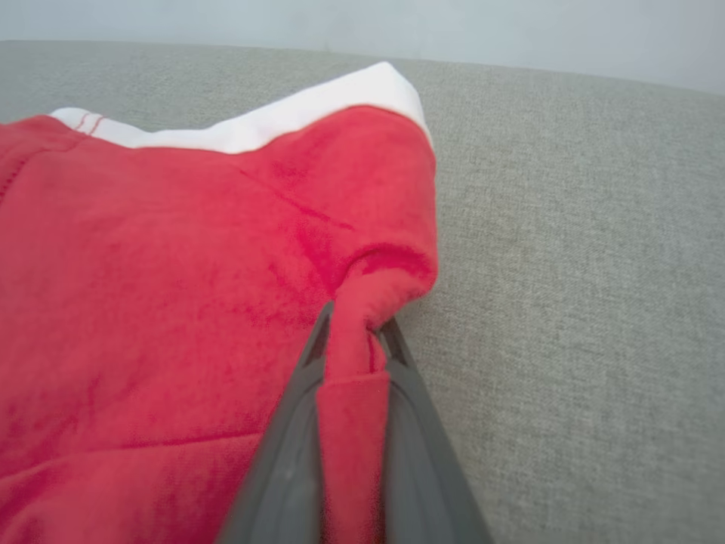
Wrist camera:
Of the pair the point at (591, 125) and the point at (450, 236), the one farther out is the point at (591, 125).
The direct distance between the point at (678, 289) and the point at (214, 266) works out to 6 in.
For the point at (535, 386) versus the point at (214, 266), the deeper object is the point at (214, 266).
